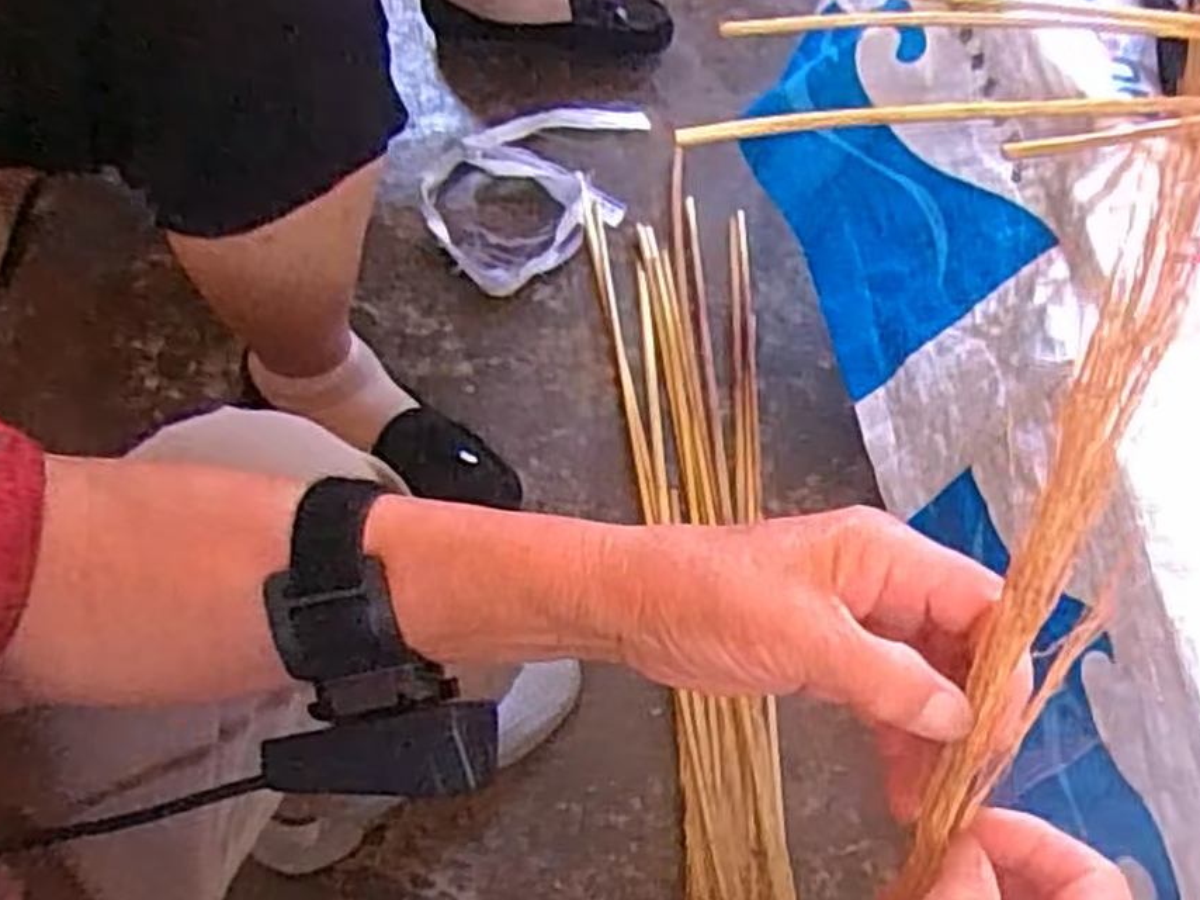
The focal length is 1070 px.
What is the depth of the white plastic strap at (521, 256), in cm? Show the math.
Opposite edges: (439, 247), (650, 119)
Real span ≈ 23.5 cm
Span in pixels = √((650 - 439)² + (247 - 119)²) = 247 px
Distance = focal length · real span / span in pixels = 1070 · 23.5 / 247 = 101.8 cm
